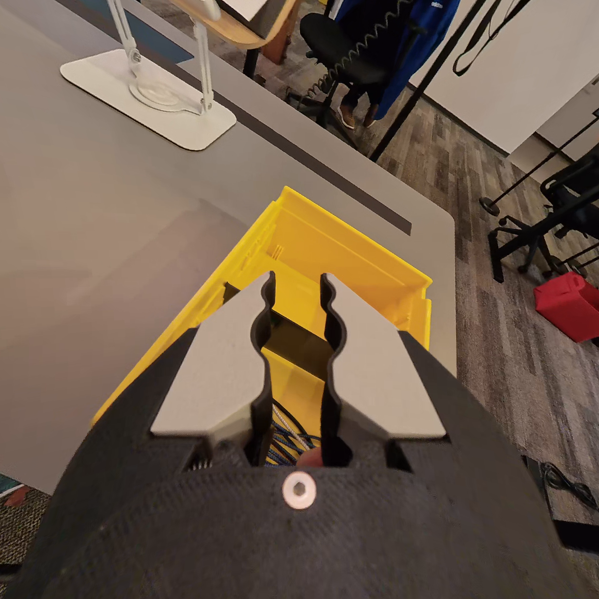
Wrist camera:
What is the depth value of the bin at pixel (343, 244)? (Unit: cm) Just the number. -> 34.4
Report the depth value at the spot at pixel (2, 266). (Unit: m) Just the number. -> 0.255
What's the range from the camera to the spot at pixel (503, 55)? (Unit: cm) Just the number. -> 321.9
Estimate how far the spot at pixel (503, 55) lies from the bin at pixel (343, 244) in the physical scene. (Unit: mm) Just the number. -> 4606
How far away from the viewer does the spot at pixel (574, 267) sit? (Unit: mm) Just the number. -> 2849
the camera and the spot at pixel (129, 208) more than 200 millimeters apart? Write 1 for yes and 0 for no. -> 1
